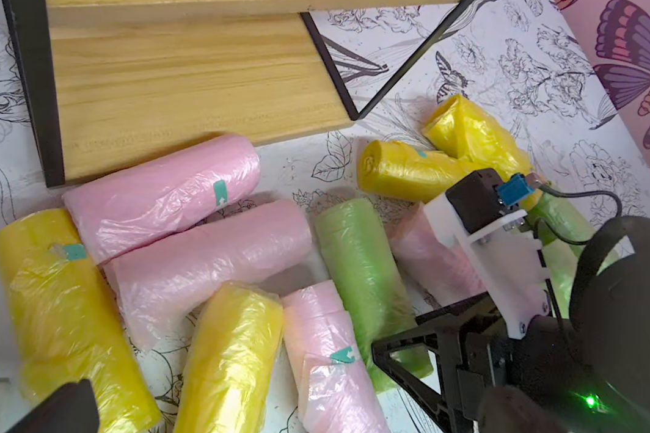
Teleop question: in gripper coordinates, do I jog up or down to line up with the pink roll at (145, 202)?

Down.

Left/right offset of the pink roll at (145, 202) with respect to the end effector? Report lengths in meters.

Left: 0.100 m.

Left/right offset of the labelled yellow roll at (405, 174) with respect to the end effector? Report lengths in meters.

Right: 0.108 m.

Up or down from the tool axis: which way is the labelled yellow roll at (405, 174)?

Down.

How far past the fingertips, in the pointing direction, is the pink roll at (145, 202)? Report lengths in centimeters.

18.3 cm.

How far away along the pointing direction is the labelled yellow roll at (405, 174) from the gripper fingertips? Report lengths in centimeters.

28.4 cm.

